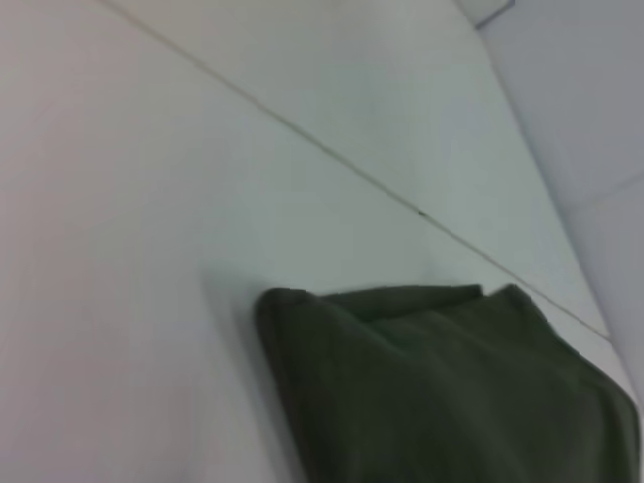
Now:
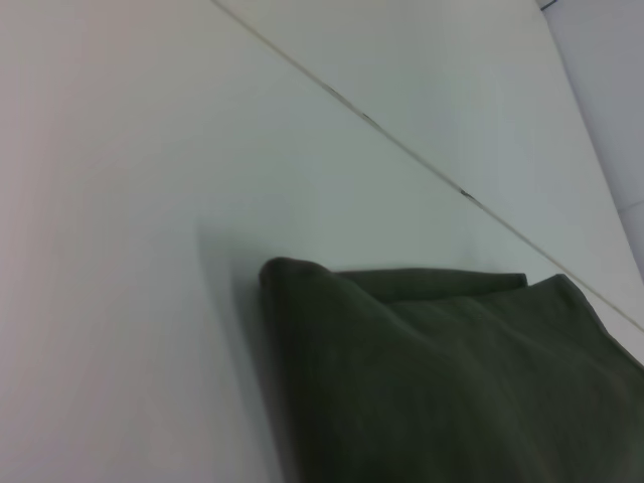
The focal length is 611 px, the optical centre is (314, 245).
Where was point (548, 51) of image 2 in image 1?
[487, 70]
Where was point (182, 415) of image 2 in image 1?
[202, 430]
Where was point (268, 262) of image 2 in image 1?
[264, 293]
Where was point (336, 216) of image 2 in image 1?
[312, 244]
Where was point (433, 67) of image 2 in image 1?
[384, 97]
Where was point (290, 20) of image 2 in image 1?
[258, 67]
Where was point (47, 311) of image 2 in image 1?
[87, 349]
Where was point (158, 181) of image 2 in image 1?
[162, 227]
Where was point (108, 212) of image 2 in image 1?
[125, 259]
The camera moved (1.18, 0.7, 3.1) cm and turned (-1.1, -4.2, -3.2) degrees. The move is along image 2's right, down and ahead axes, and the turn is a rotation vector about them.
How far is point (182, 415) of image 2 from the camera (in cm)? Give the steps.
Match in image 1: (202, 430)
Lens distortion: small
With the camera's turn undone = (202, 430) rotated by (1.1, 4.2, 3.2) degrees = (239, 410)
Disparity in x = 239 - 182 = 57 px
Pixels from centre = 239 - 314 = -75 px
Depth = (focal length * move right - pixels from centre * move ahead) / disparity = (611 * 1.18 - (-75) * 3.1) / 57 = (720.98 - (-232.5)) / 57 = 953.48 / 57 = 16.7 cm
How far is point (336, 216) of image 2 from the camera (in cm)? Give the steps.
Match in image 1: (312, 244)
Lens distortion: small
With the camera's turn undone = (312, 244) rotated by (1.1, 4.2, 3.2) degrees = (357, 233)
Disparity in x = 357 - 336 = 21 px
Pixels from centre = 357 - 314 = 43 px
Depth = (focal length * move right - pixels from centre * move ahead) / disparity = (611 * 1.18 - 43 * 3.1) / 21 = (720.98 - 133.3) / 21 = 587.68 / 21 = 28.0 cm
